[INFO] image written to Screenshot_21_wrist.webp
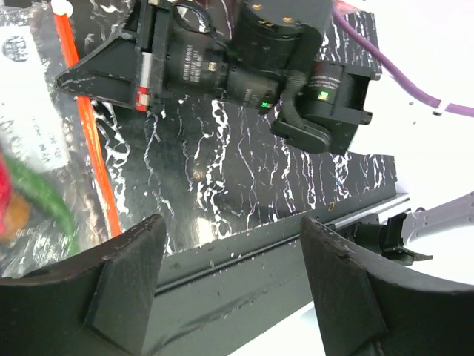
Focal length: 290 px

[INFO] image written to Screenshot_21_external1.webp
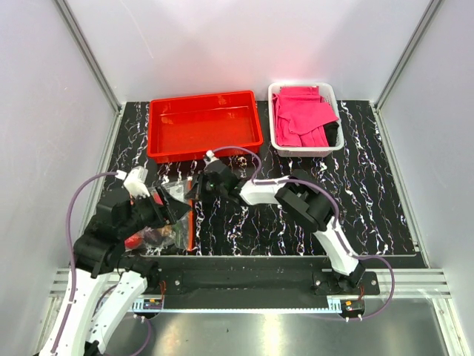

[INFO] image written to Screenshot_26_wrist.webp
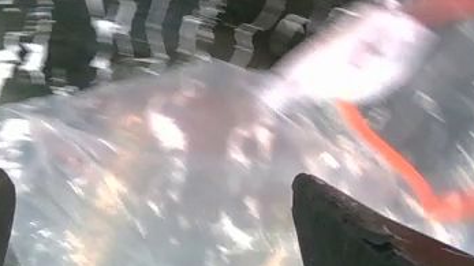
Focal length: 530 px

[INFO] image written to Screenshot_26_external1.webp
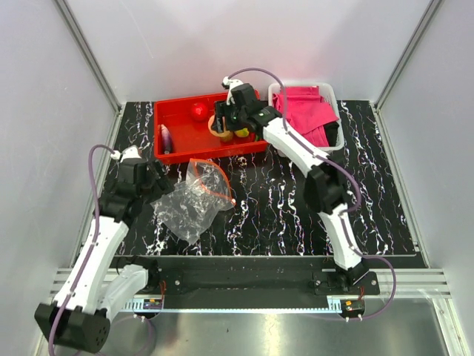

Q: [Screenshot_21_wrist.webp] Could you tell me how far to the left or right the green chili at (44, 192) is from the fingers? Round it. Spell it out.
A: nineteen centimetres to the left
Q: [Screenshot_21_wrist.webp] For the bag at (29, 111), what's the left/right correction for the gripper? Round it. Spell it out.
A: twenty-one centimetres to the left
